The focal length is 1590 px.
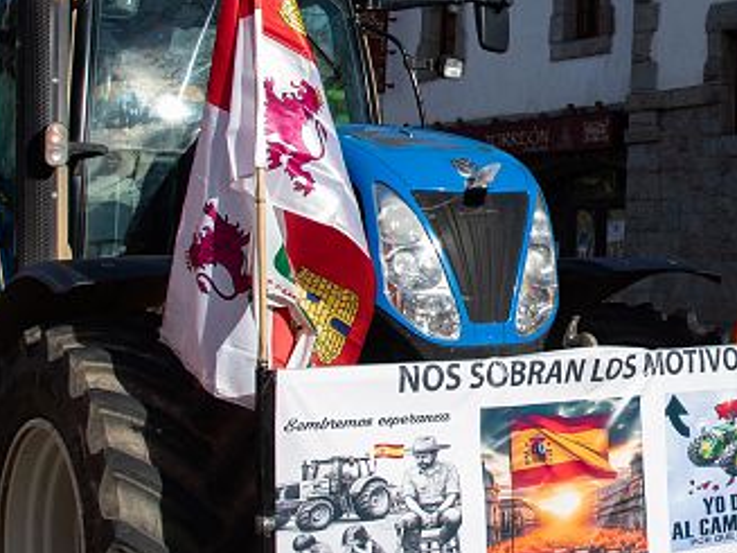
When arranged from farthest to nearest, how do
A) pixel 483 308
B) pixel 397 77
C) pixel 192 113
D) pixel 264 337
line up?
pixel 397 77 > pixel 192 113 > pixel 483 308 > pixel 264 337

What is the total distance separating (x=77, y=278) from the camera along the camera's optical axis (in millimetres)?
4776

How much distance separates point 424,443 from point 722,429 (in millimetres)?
1077

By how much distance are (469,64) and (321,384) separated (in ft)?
67.1

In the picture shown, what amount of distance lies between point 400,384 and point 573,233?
63.7ft

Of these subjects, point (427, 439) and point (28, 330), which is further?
point (28, 330)

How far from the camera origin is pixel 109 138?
6154mm

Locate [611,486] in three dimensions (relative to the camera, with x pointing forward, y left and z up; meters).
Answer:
(4.47, -0.69, -0.59)

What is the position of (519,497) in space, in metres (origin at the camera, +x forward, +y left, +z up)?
(4.31, -0.41, -0.60)

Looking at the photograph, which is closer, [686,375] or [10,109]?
[686,375]

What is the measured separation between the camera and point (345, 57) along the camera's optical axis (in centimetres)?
659

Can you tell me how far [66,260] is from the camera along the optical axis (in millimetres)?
5198

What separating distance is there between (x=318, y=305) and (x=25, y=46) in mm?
1966

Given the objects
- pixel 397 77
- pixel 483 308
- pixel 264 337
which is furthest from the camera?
pixel 397 77

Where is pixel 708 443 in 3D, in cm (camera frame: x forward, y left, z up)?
(469, -101, -50)

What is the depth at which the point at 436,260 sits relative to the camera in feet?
15.4

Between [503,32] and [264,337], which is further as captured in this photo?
[503,32]

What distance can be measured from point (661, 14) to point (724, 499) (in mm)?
16377

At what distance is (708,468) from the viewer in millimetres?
4686

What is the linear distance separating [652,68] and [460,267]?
640 inches

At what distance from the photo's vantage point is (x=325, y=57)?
6541 mm

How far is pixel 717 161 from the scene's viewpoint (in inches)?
762

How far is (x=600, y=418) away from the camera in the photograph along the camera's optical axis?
446 centimetres
